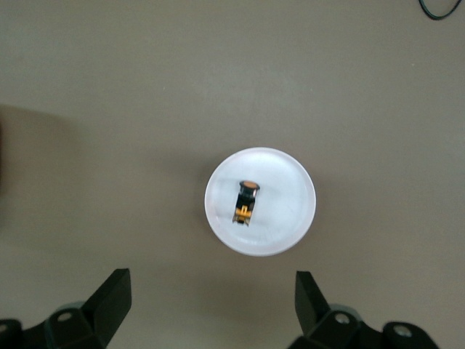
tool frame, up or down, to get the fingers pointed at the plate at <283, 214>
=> down
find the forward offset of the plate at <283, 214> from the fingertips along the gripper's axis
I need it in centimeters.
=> 31.7 centimeters
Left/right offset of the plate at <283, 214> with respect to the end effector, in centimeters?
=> 9.9 centimeters to the right
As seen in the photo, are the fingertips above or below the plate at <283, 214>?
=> below
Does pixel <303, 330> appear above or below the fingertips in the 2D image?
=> below
